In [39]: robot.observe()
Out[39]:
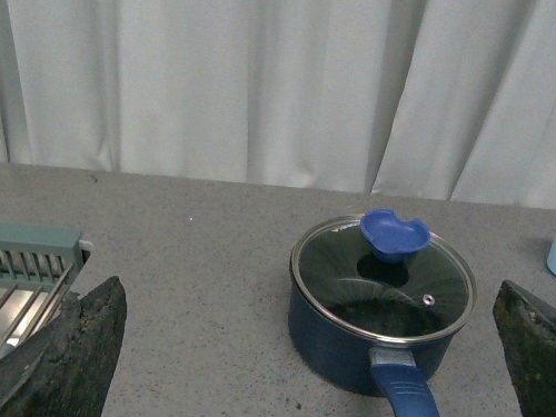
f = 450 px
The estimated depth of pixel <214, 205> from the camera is 65.1 cm.
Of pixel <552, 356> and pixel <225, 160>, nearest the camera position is pixel <552, 356>.
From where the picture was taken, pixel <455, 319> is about 37.8 cm away.
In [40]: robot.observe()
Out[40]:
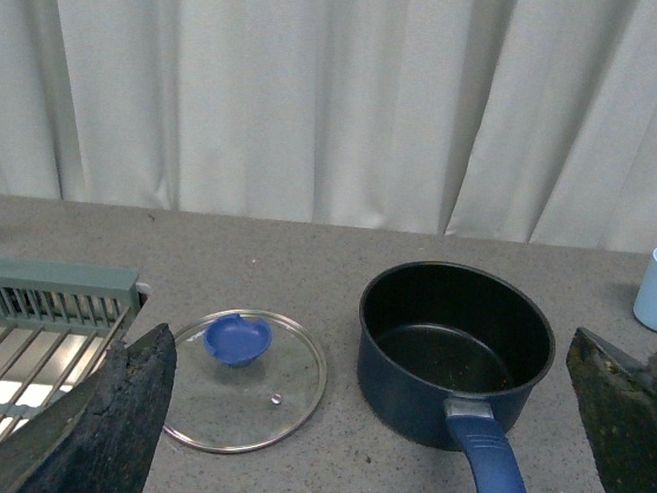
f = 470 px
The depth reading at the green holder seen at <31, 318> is 59.7 cm.
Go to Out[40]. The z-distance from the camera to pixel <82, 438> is 6.6 cm.
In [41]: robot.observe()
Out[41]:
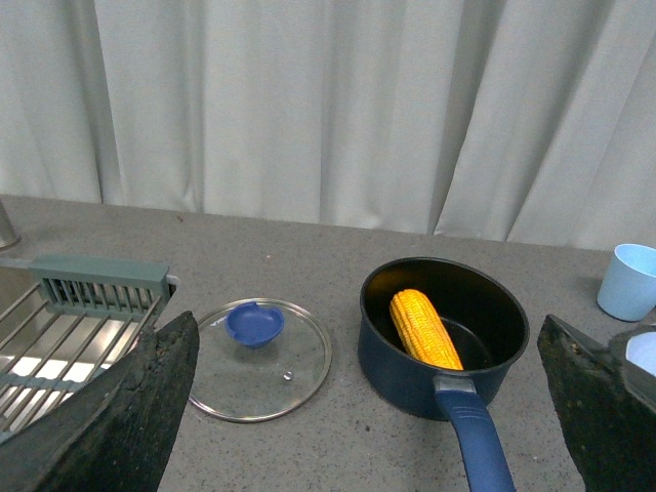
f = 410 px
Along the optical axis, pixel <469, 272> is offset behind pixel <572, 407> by 39.3 cm.
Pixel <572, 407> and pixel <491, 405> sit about 38.0 cm from each other.
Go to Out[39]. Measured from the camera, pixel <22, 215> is 60.4 cm away.
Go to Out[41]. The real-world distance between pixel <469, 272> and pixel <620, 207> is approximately 36.8 cm.
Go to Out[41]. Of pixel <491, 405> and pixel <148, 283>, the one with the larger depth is pixel <148, 283>.
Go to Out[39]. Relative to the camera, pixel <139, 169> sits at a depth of 71.3 cm.
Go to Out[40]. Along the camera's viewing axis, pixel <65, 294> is 58.4 cm out.
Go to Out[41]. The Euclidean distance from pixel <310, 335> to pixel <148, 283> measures 25.0 cm.
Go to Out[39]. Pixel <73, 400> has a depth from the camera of 7.6 cm.
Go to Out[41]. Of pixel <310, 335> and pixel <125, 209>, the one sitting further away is pixel <125, 209>.
